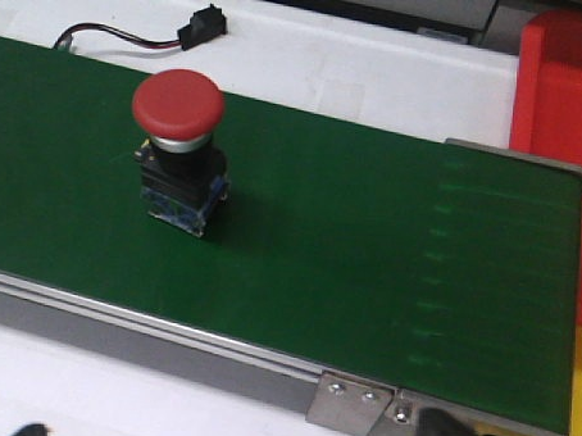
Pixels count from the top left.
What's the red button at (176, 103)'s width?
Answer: About 3.7 centimetres
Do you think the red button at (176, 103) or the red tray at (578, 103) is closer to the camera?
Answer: The red button
